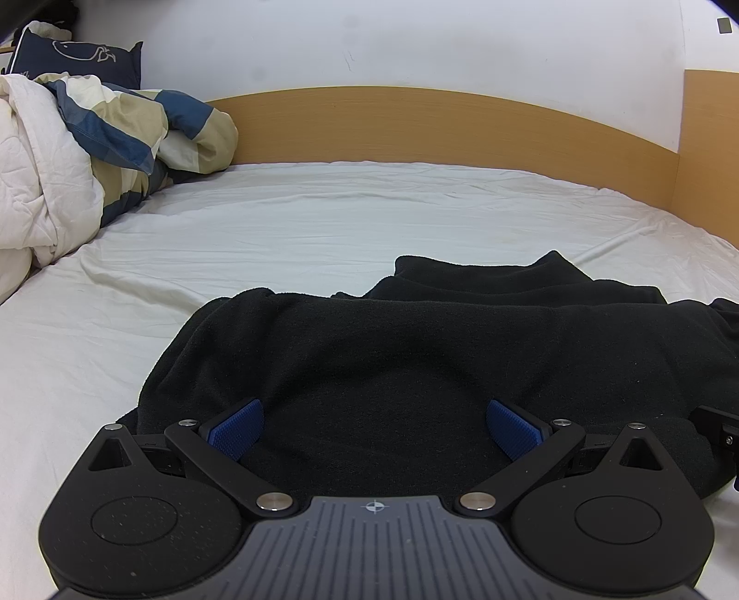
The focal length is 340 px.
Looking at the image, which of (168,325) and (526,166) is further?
(526,166)

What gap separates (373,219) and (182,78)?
3.035 ft

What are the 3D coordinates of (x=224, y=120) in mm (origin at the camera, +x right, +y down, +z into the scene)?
(-397, -511, 735)

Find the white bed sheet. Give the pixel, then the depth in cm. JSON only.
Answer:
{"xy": [287, 239], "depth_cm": 39.6}

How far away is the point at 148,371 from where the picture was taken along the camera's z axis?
0.641ft

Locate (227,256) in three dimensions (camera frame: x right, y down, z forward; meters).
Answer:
(-0.165, -0.066, 0.355)

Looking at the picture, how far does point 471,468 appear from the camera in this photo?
5.03 inches

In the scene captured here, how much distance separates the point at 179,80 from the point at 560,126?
116.8cm

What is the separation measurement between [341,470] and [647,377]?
16.3 centimetres

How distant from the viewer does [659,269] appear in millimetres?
373

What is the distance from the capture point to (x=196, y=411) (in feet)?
0.463

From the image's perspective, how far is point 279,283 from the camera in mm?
303

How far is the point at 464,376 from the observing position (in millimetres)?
155

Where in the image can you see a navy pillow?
[83, 55]

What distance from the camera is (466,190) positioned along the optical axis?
0.634 m

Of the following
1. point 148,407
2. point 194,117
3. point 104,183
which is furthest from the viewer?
point 194,117

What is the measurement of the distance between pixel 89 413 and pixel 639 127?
1.365 m

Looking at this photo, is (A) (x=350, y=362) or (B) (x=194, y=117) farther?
(B) (x=194, y=117)

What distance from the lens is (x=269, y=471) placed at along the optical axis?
0.427 ft

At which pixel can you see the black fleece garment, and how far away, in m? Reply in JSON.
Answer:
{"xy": [414, 350], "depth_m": 0.157}
